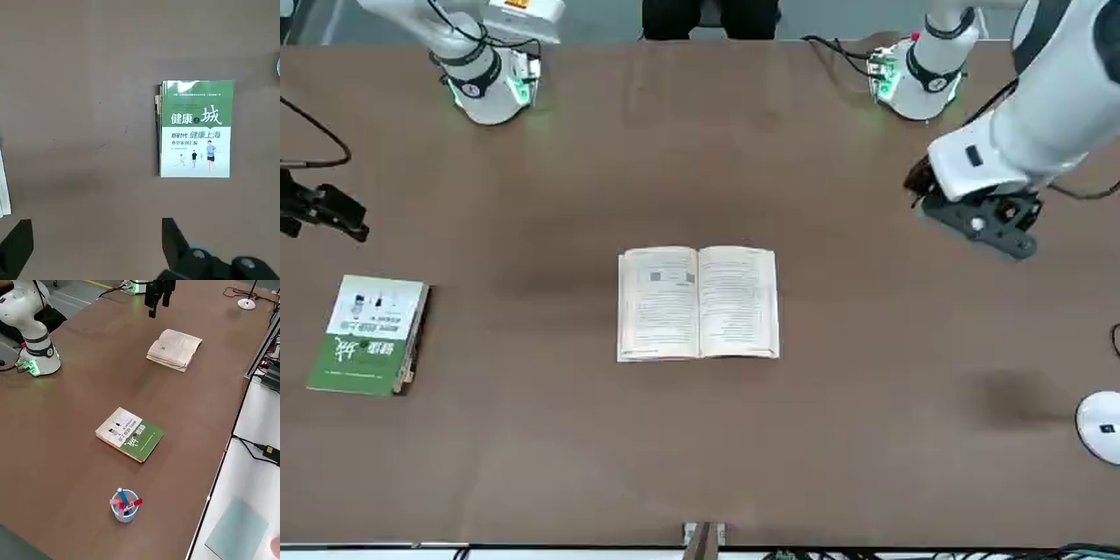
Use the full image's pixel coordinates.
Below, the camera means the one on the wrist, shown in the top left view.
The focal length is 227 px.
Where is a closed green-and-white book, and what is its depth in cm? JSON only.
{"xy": [195, 128], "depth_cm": 55.7}
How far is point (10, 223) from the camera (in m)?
0.627
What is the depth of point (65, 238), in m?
0.631
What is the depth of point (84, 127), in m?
0.598
